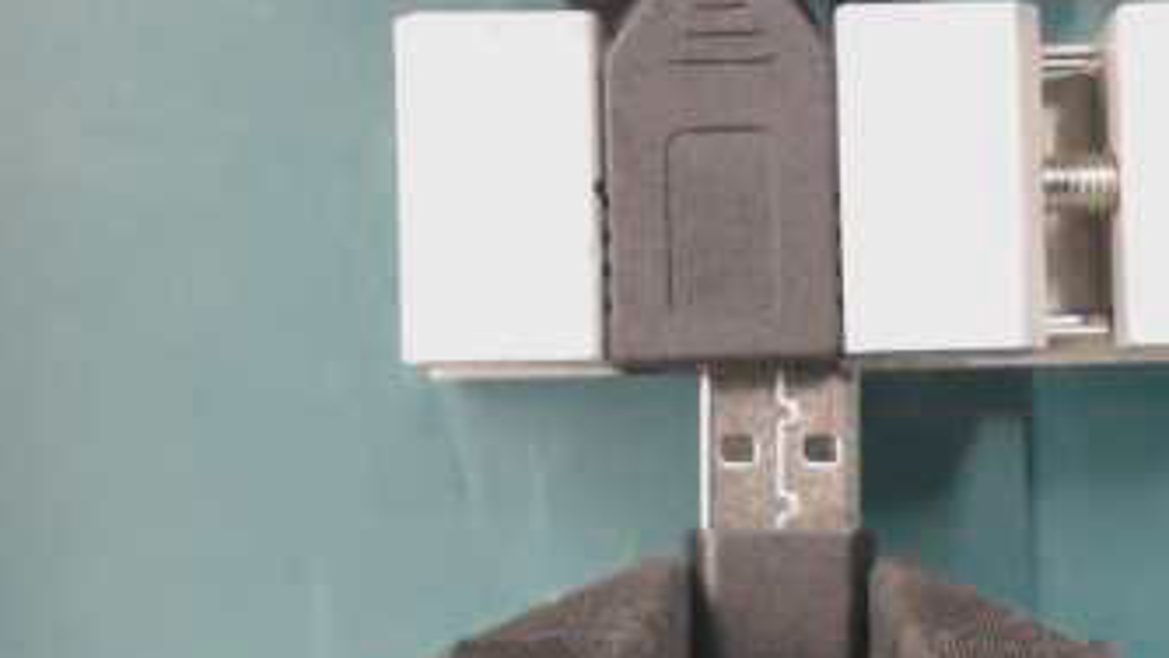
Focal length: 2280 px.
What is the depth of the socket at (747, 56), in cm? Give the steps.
Physical size ≈ 1.3 cm
Edge pixels: (607, 56), (824, 56)
Size in the image = 824 - 607 = 217 px
Depth = focal length * physical size / size in the image = 2280 * 1.3 / 217 = 13.7 cm
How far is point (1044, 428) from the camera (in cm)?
16.8
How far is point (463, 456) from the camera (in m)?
0.166
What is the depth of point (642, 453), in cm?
16.6
